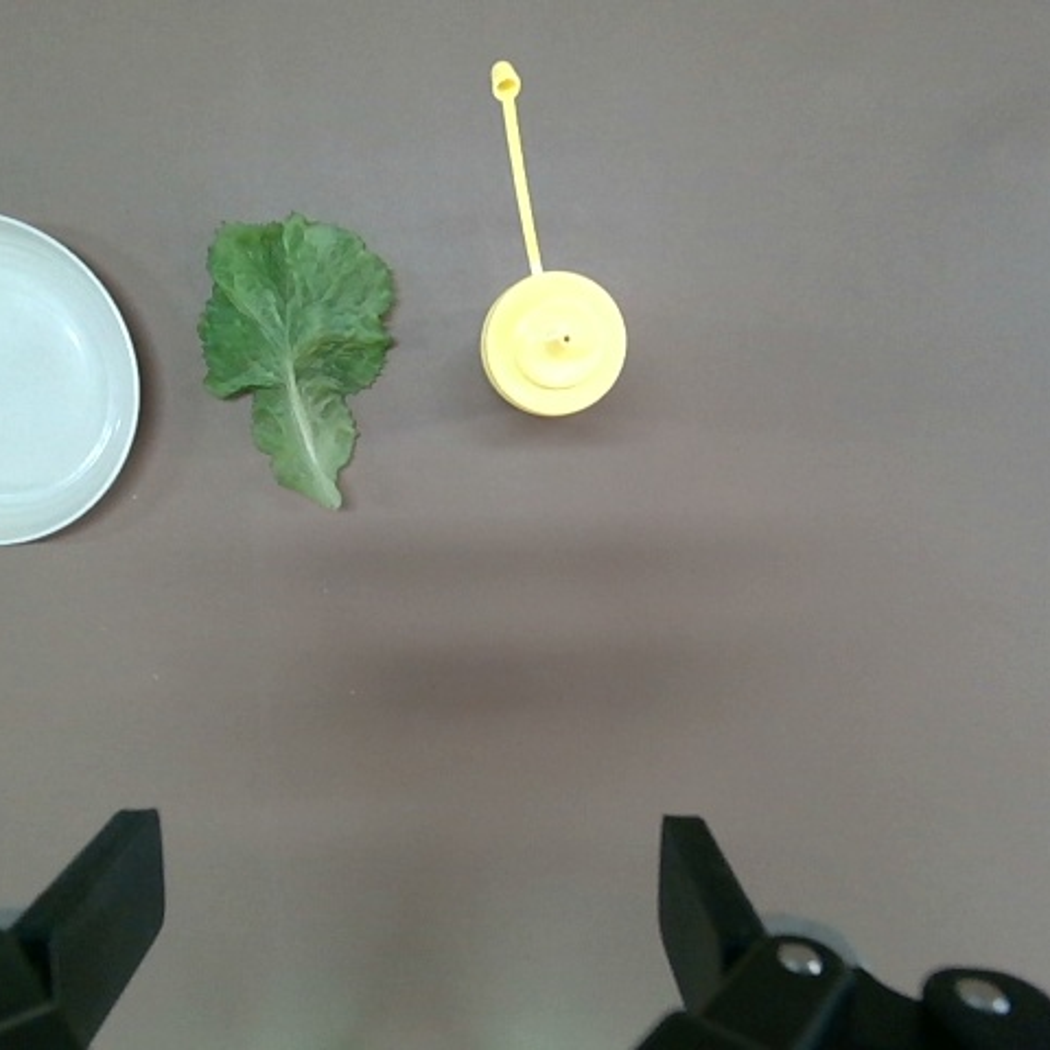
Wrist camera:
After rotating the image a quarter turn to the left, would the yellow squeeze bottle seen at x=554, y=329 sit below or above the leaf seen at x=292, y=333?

above

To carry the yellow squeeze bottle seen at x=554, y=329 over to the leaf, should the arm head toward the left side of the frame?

yes

